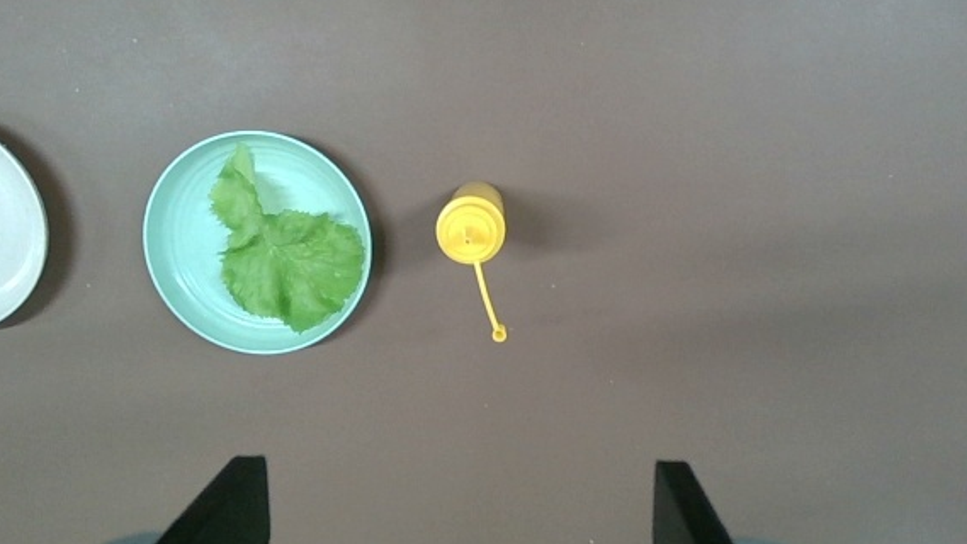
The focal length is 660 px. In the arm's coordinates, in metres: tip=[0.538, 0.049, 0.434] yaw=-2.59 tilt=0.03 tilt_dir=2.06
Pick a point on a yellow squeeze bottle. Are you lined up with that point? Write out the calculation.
Yellow squeeze bottle: pixel (469, 228)
Where the gripper would land: (491, 259)
Gap right in the picture ~ -0.014 m
Gap up in the picture ~ 0.023 m
Picture right, in the arm's axes = (cos(yaw), sin(yaw)) = (cos(-2.59), sin(-2.59)) = (-0.852, -0.524)
Picture up, in the arm's axes = (-sin(yaw), cos(yaw)) = (0.524, -0.852)
Move = gap right * picture right + gap up * picture up = -0.014 * (-0.852, -0.524) + 0.023 * (0.524, -0.852) = (0.024, -0.012) m
New position = tip + move = (0.538, 0.049) + (0.024, -0.012) = (0.562, 0.037) m
Distance to move = sqrt(0.024**2 + (-0.012)**2) = 0.027 m
Lined up (within 0.02 m)? 0.027 >= 0.02, so no
